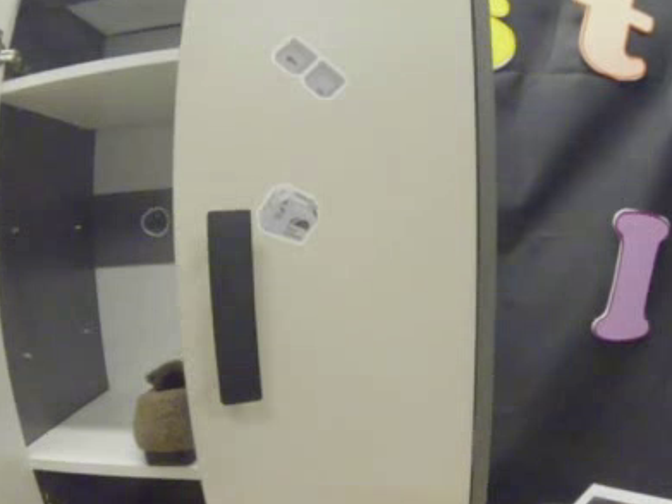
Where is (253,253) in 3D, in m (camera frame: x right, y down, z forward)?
(-0.064, 0.000, 0.425)

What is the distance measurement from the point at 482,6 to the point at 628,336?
0.837 meters

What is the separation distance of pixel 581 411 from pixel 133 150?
996mm

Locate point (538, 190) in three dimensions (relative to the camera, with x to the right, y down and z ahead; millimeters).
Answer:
(391, -148, 1024)

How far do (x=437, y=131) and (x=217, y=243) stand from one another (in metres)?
0.211

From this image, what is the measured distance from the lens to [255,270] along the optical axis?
1.397ft

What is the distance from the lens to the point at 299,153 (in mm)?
432

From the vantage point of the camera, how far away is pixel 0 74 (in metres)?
0.477

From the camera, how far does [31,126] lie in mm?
573

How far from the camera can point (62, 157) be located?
0.662 meters

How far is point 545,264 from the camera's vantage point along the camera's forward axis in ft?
3.339

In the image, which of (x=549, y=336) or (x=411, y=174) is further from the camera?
(x=549, y=336)

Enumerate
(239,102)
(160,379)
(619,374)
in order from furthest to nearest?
(619,374) > (160,379) > (239,102)

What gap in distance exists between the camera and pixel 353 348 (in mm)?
444

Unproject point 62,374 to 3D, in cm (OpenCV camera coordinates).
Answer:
(-35.6, 16.0, 62.8)

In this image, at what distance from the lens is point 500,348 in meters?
1.016

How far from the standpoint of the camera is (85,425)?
0.595 meters

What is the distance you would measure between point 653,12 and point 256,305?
3.939ft

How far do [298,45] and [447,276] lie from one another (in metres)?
0.257

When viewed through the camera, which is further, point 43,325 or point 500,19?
point 500,19

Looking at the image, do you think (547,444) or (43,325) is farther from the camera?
(547,444)

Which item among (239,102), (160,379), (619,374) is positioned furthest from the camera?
(619,374)

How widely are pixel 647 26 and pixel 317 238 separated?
1.081 meters
